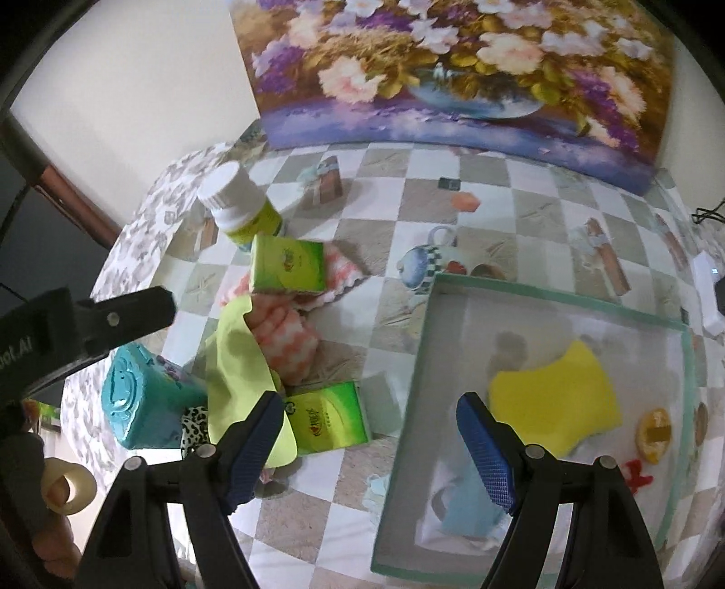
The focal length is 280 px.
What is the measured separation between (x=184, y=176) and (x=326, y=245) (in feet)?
1.440

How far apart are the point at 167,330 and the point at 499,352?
360 millimetres

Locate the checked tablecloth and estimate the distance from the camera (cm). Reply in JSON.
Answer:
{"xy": [498, 217], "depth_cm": 24.9}

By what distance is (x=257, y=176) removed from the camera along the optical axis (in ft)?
1.162

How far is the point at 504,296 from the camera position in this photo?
0.685 ft

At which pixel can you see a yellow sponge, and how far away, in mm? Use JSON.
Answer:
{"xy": [555, 403], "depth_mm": 146}

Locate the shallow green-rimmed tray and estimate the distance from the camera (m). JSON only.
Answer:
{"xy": [450, 362], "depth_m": 0.208}

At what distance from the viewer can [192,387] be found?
223 millimetres

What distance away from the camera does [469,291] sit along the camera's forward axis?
21.6 centimetres

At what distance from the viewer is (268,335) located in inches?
8.29

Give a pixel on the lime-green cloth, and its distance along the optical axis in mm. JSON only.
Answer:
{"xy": [236, 362], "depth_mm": 191}

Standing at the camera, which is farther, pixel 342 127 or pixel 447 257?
pixel 342 127

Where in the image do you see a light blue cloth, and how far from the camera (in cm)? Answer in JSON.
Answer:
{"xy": [462, 507], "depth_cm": 14.7}

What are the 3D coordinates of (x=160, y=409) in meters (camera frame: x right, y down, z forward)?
(-0.168, 0.073, 0.172)

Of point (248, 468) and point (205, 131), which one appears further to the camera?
point (205, 131)

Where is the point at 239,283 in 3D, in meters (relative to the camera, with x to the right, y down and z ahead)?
(-0.111, -0.031, 0.222)

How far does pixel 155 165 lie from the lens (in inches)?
20.74

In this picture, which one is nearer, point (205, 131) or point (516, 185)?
point (516, 185)

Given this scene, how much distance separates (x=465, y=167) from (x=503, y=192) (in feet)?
0.190

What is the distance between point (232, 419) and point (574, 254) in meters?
0.350

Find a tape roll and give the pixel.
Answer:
(68, 485)

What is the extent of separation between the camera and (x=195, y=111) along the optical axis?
378mm

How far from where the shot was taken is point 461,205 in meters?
0.263
